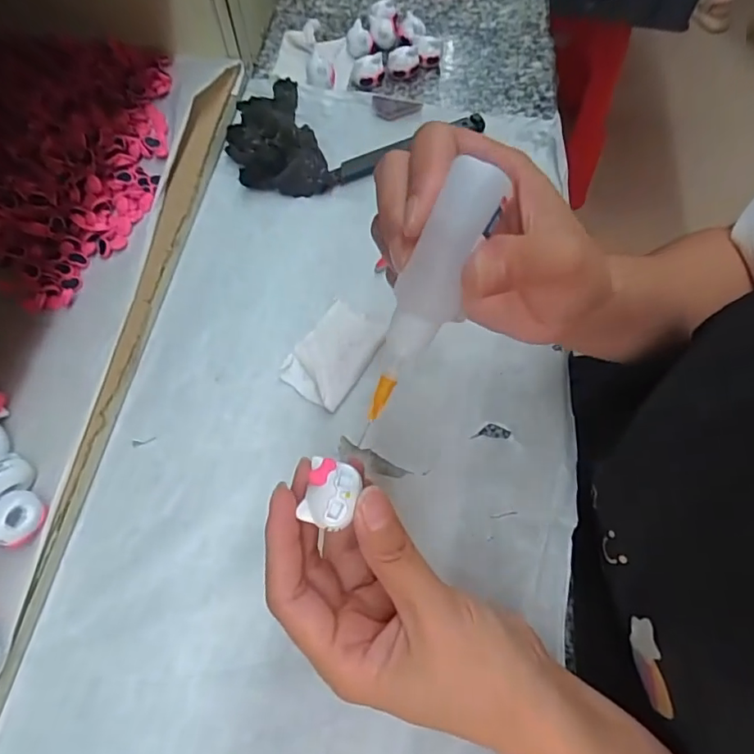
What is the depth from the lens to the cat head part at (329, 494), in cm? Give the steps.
Edge pixels: (340, 461), (319, 529)
True size across the view ≈ 2.7 cm
Size in pixels = √((340 - 319)² + (529 - 461)²) = 71 px
Focal length ≈ 530 px
Depth = focal length × true size / size in pixels = 530 × 2.7 / 71 = 20.2 cm
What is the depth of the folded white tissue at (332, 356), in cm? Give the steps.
Edge pixels: (363, 313), (302, 397)
True size across the view ≈ 6.2 cm
Size in pixels = √((363 - 302)² + (397 - 313)²) = 104 px
Depth = focal length × true size / size in pixels = 530 × 6.2 / 104 = 31.6 cm
